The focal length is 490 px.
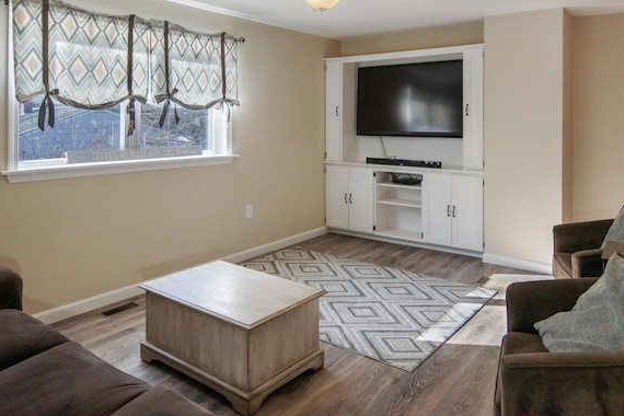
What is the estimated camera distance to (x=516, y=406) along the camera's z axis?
1.45 metres

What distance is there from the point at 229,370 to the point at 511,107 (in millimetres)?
3298

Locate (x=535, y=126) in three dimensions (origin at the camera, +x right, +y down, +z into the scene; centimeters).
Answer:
(191, -69, 412)

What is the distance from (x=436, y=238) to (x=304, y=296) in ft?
9.00

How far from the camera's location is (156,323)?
2.67 meters

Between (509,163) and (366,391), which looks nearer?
(366,391)

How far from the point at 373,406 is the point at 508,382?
100cm

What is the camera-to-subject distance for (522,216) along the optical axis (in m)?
4.29

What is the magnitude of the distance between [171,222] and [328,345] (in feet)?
5.89

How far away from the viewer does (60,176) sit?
3.26 metres

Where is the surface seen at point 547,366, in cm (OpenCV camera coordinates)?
(69, 46, 143)

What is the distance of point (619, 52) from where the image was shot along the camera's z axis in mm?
4102

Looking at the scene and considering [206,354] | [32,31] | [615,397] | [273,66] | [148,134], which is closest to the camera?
[615,397]

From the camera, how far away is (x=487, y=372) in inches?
103

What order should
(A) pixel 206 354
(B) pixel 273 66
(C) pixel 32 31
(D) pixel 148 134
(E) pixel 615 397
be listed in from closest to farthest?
1. (E) pixel 615 397
2. (A) pixel 206 354
3. (C) pixel 32 31
4. (D) pixel 148 134
5. (B) pixel 273 66

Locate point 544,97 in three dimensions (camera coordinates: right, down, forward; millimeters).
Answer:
(1950, -922, 4048)

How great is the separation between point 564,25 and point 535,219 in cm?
162

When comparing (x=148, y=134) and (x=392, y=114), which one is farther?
(x=392, y=114)

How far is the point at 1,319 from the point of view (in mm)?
2095

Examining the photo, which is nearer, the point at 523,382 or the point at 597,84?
the point at 523,382

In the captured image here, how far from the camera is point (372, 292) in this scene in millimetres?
3796

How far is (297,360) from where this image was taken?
252cm

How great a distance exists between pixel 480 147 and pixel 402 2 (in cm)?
154
